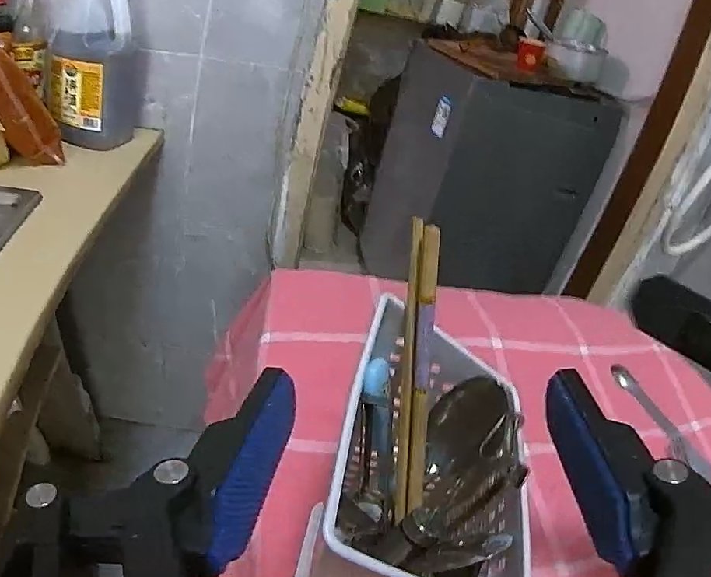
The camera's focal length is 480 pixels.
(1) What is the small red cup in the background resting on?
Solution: The red cup is on top of the big grey appliance.
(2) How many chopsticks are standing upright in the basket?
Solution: Two
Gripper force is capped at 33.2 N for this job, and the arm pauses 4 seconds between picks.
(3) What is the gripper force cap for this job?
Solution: The gripper force is capped at 33.2 N.
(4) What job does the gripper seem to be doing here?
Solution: Sorting or picking up utensils
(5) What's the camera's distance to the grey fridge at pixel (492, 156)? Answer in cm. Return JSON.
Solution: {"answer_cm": 112.9}
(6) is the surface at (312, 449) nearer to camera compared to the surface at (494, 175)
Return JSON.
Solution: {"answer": true}
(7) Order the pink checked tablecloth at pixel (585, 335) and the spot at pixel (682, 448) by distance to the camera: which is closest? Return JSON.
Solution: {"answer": "spot at pixel (682, 448)"}
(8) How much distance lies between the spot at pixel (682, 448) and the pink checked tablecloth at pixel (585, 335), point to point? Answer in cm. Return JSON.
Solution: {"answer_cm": 15.9}
